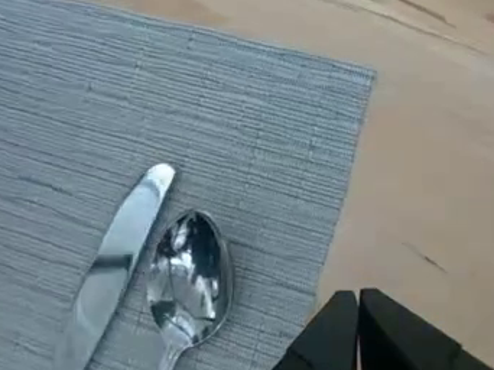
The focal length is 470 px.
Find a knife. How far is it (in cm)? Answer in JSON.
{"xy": [104, 284], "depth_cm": 21.5}
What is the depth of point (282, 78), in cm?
21.3
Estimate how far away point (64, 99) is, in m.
0.225
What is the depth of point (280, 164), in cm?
20.9
